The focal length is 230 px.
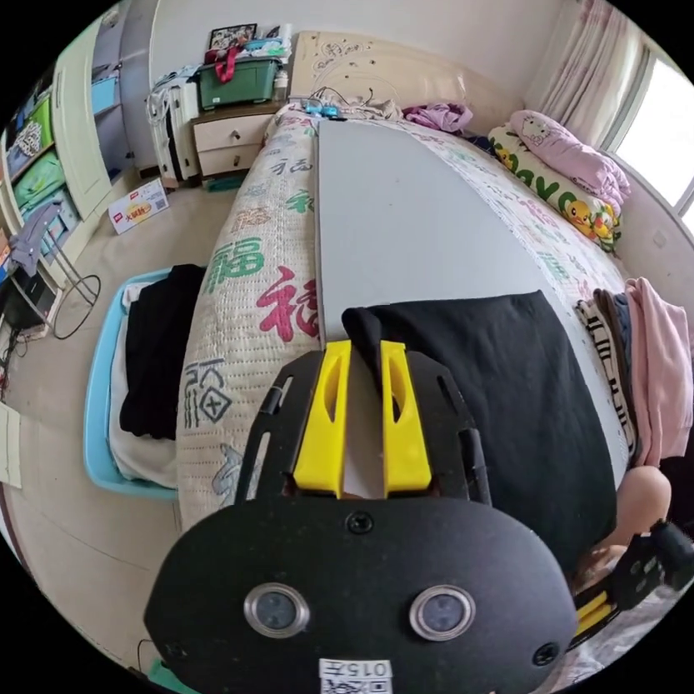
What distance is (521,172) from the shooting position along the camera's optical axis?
945mm

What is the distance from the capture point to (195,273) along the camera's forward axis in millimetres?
528

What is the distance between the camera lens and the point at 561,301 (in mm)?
377

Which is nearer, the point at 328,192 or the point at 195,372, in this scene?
the point at 195,372

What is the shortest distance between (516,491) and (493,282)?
0.33 meters

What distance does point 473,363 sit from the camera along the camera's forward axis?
21.8cm

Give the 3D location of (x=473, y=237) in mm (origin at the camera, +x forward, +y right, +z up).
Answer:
(415, 265, 233)

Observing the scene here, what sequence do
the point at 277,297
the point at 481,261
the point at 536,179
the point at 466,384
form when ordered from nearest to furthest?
the point at 466,384 → the point at 277,297 → the point at 481,261 → the point at 536,179

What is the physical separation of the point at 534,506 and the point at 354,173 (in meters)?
0.70

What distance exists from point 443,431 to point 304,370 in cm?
6.2

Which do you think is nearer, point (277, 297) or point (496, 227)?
point (277, 297)

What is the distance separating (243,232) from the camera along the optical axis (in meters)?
0.37

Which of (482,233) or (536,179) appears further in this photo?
(536,179)

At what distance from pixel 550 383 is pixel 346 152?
79.5 cm

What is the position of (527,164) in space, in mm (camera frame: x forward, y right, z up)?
(893, 1104, 1142)

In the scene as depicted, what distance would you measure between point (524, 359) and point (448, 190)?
55.2 centimetres

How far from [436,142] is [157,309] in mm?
1504

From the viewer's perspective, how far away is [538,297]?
280mm

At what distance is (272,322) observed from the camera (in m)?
0.27

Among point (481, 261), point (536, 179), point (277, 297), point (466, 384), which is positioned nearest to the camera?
point (466, 384)

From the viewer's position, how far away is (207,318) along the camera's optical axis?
0.908 feet

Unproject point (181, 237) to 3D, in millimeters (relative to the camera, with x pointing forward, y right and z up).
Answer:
(1090, -984, 621)

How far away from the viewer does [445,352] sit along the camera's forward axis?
0.706 ft
